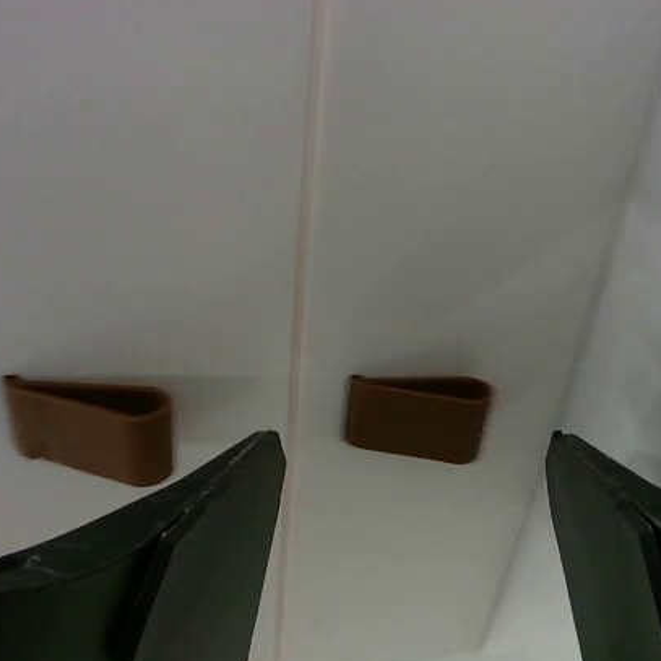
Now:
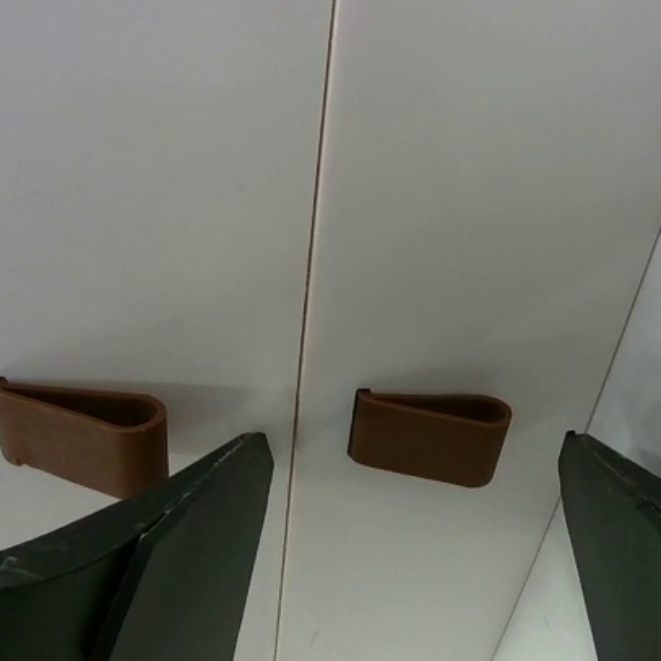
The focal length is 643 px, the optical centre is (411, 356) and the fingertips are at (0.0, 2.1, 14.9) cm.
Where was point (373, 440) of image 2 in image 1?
[366, 422]
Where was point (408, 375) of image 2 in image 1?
[396, 360]
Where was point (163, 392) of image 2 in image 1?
[168, 383]
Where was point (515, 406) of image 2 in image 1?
[497, 385]
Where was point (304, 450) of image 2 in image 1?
[302, 435]
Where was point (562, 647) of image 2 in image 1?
[553, 623]
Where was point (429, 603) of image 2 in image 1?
[425, 582]
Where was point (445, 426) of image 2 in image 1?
[433, 406]
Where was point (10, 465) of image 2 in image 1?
[25, 459]
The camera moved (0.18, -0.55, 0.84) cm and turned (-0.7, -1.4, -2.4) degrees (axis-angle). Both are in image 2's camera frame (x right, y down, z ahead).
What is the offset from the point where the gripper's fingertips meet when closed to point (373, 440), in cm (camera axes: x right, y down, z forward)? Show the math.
In image 1: (366, 422)
Lens distortion: small
With the camera's turn undone = (366, 422) rotated by (0.7, 1.4, 2.4) degrees = (379, 412)
Disparity in y = 412 - 440 = -28 px
Pixels from centre = 412 - 356 = 56 px
Depth = (focal length * move down - pixels from centre * move ahead) / disparity = (643 * (-0.55) - 56 * 0.84) / (-28) = (-353.65 - 47.04) / (-28) = -400.69 / (-28) = 14.3 cm
Right of the camera = (x - centre x) * depth / focal length = (373 - 411) * 14.3 / 643 = -0.8 cm
Down from the camera = (y - centre y) * depth / focal length = (440 - 356) * 14.3 / 643 = 1.9 cm
From the fingertips = (right, down, depth) - fingertips = (-0.8, 1.9, 14.3) - (0.0, 2.1, 14.9) = (-0.8, -0.2, -0.6) cm
Would the fingertips close on that exact spot? yes
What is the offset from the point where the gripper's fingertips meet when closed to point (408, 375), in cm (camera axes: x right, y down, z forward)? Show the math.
In image 1: (396, 360)
Lens distortion: small
With the camera's turn undone = (396, 360) rotated by (0.7, 1.4, 2.4) degrees = (412, 352)
Disparity in y = 352 - 375 = -23 px
Pixels from centre = 352 - 356 = -4 px
Depth = (focal length * move down - pixels from centre * move ahead) / disparity = (643 * (-0.55) - (-4) * 0.84) / (-23) = (-353.65 - (-3.36)) / (-23) = -350.29 / (-23) = 15.2 cm
Right of the camera = (x - centre x) * depth / focal length = (408 - 411) * 15.2 / 643 = -0.1 cm
Down from the camera = (y - centre y) * depth / focal length = (375 - 356) * 15.2 / 643 = 0.4 cm
From the fingertips = (right, down, depth) - fingertips = (-0.1, 0.4, 15.2) - (0.0, 2.1, 14.9) = (-0.1, -1.7, 0.3) cm
Would the fingertips close on that exact spot? maybe
